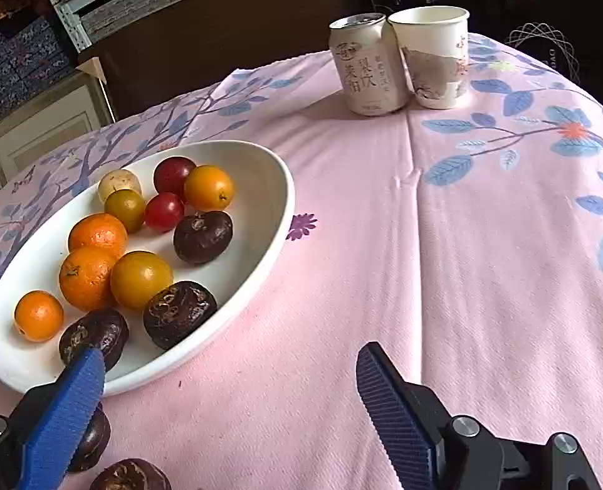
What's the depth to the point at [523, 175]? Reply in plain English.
From the lens, the point at [523, 175] is about 22.4 centimetres away.
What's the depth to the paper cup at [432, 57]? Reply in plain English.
From the lens, the paper cup at [432, 57] is about 28.8 centimetres away.
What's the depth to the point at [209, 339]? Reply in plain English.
From the lens, the point at [209, 339] is about 17.4 centimetres away.
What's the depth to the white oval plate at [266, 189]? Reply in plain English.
From the lens, the white oval plate at [266, 189] is about 26.9 centimetres away.
